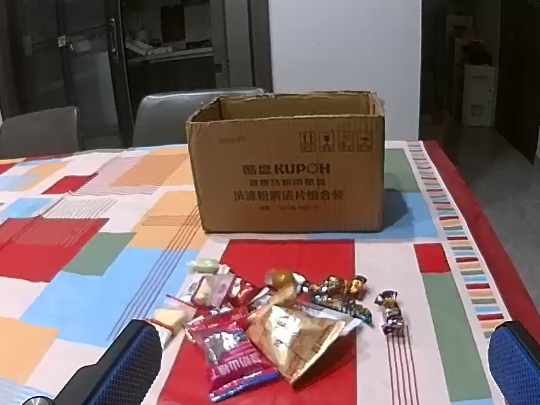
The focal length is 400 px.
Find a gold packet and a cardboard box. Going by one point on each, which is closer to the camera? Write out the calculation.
Gold packet: at (292, 337), depth ~ 30.8 cm
Cardboard box: at (278, 162), depth ~ 46.2 cm
Depths: 30.8 < 46.2
Closer to the camera: gold packet
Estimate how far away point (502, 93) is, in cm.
324.3
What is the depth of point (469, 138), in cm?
322.9
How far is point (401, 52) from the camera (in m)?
1.485
